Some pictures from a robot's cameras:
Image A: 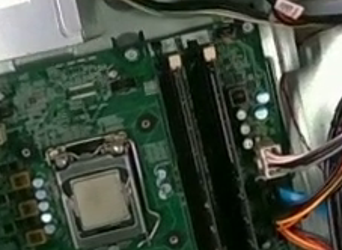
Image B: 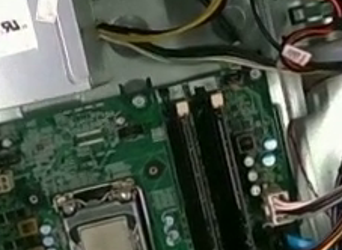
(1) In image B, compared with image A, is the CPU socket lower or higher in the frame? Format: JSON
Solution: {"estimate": "lower"}
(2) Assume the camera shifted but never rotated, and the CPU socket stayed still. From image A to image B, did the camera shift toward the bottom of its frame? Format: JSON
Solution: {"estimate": "no"}
